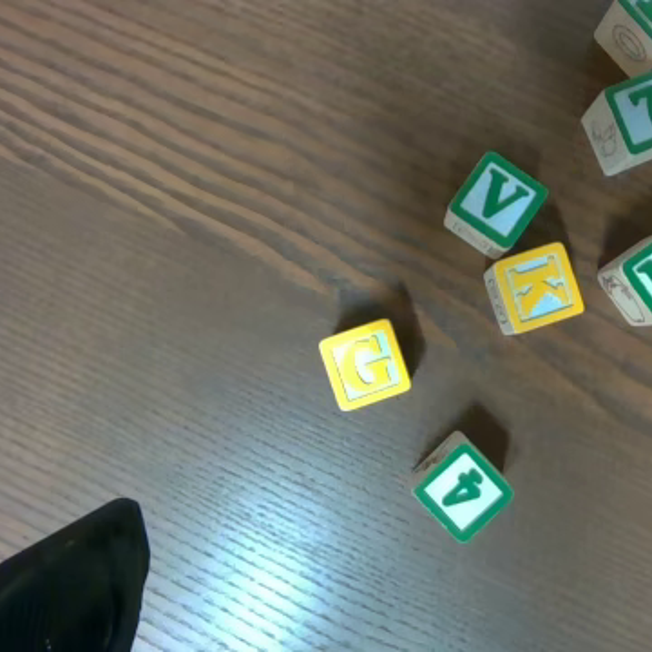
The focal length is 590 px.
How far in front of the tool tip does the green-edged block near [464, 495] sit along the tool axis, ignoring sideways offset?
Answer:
10.9 cm
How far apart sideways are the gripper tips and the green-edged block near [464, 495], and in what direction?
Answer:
Right: 2.5 cm
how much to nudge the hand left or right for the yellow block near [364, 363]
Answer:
Left: 1.5 cm
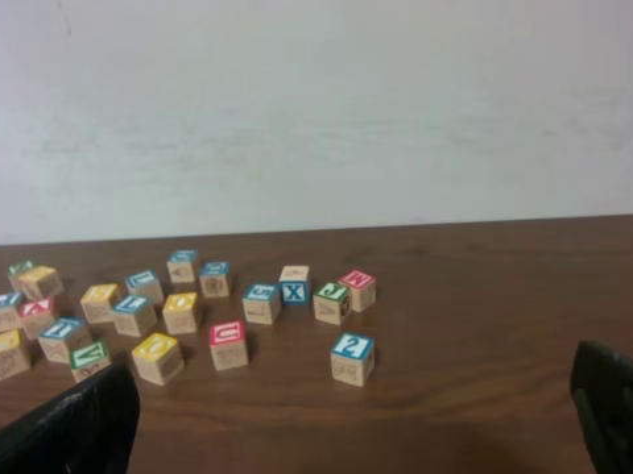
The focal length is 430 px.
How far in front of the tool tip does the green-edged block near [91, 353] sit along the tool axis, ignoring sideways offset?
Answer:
22.6 cm
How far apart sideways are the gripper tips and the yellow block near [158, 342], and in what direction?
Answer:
Left: 16.7 cm
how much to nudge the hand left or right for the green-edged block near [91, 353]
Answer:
Left: 22.3 cm
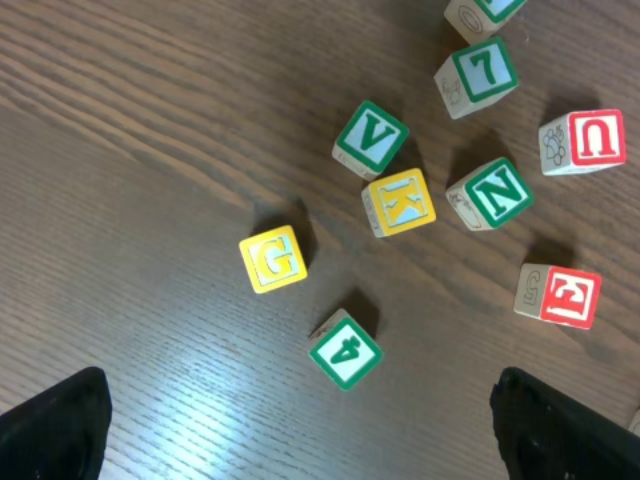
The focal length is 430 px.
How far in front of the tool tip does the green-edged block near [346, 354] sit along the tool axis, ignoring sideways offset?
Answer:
11.1 cm
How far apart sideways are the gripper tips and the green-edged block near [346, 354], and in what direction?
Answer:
Right: 2.6 cm
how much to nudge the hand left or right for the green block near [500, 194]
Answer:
Right: 11.0 cm
